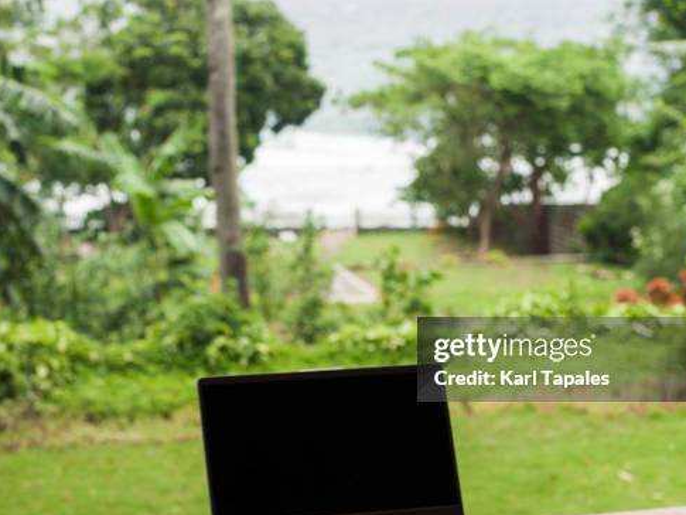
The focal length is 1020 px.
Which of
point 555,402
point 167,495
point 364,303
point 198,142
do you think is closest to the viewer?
point 167,495

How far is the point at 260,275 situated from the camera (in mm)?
5033

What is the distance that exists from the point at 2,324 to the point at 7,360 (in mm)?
345

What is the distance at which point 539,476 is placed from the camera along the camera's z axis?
3.26m

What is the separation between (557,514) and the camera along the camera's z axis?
2.95m

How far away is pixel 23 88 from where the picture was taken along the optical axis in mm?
4566

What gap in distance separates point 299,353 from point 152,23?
2.98 meters

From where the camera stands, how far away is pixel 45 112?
4495mm

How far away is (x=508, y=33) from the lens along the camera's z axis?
712 cm

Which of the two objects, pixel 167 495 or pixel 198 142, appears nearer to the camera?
pixel 167 495

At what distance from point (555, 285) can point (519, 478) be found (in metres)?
3.13

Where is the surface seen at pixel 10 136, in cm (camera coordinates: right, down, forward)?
(-146, -53, 447)

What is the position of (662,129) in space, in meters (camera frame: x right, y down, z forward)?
(2.10, -0.84, 6.69)

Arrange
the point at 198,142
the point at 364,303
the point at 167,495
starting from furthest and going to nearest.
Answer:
the point at 198,142, the point at 364,303, the point at 167,495

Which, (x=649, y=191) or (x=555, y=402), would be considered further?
(x=649, y=191)

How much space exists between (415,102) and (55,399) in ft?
12.9

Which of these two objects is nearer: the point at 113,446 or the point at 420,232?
the point at 113,446

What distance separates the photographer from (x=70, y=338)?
13.4 feet

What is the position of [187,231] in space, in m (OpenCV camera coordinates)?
(-0.69, -0.12, 4.54)

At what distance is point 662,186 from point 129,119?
329 cm

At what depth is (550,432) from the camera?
367 centimetres

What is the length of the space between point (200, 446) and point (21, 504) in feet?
2.34

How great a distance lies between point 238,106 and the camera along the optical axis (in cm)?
634
